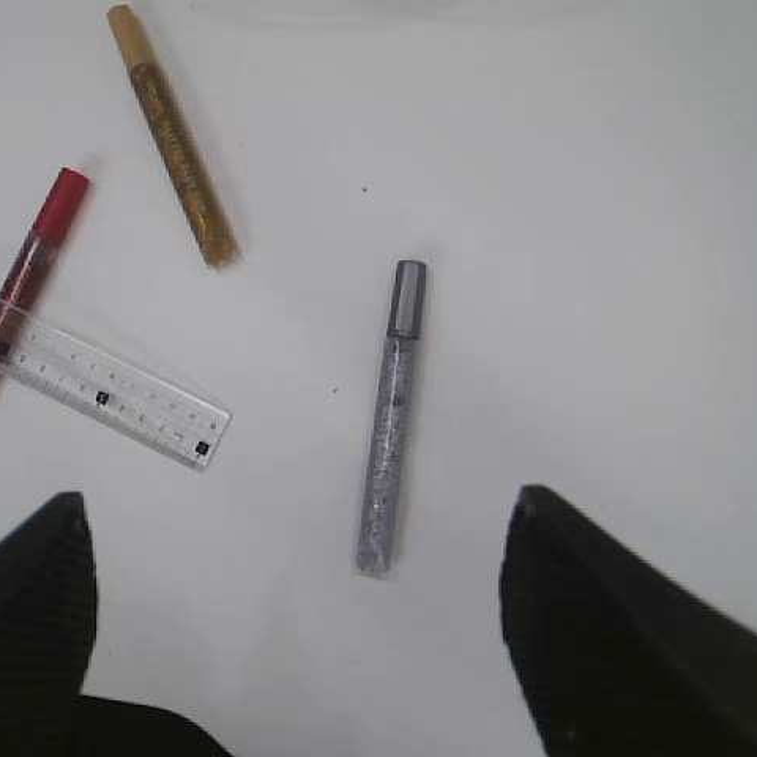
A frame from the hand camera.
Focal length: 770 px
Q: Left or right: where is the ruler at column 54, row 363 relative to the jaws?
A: Left, I think.
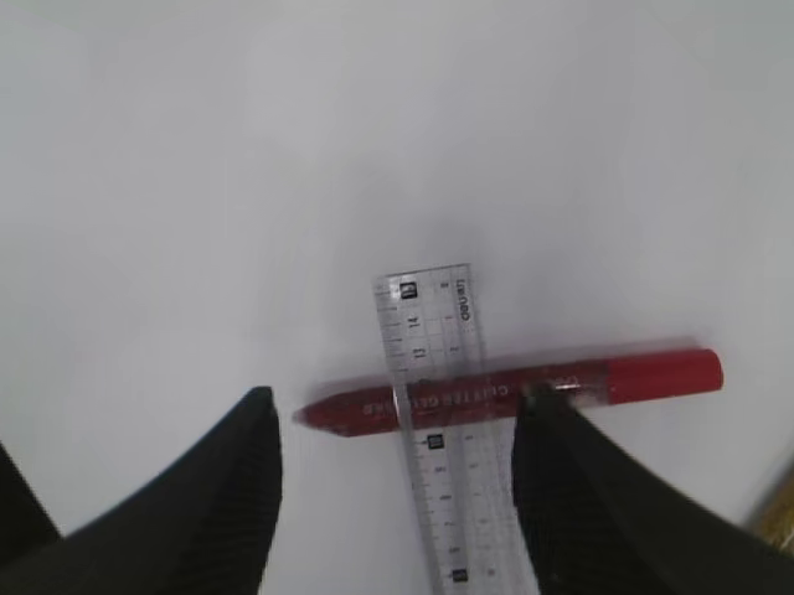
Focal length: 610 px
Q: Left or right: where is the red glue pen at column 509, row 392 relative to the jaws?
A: Right, I think.
